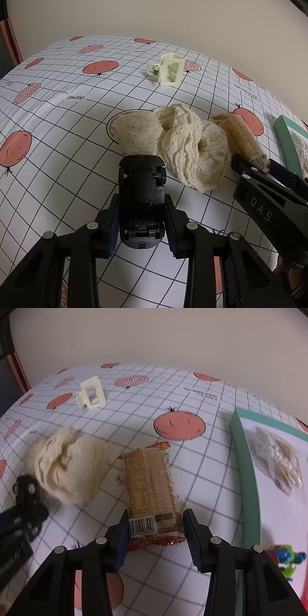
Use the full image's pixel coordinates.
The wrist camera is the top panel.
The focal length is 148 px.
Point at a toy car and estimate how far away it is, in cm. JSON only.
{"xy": [142, 197], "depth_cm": 10.2}
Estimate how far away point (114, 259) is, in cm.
10.3
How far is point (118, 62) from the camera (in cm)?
24.6
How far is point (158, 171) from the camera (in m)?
0.106
